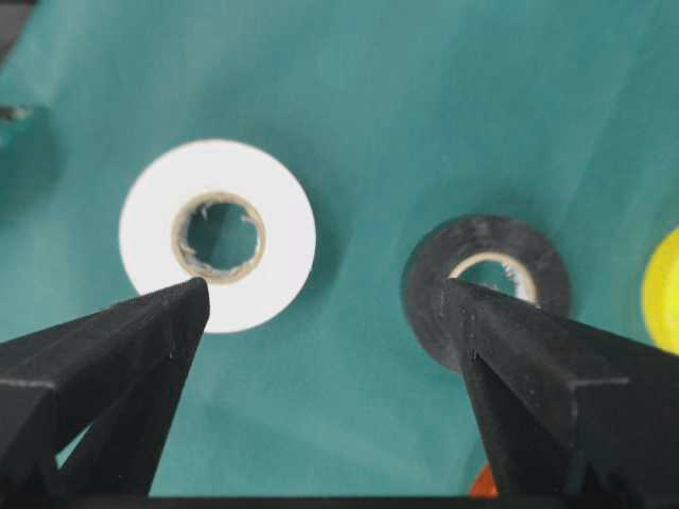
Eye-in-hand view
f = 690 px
Prompt: Which one's further back, the point at (534, 446) or the point at (425, 232)?
Response: The point at (425, 232) is further away.

Prompt: Is it more than 60 mm from the camera to the point at (146, 341)?
Response: yep

Prompt: Let me know the depth of the point at (452, 480).
Response: That's 296 mm.

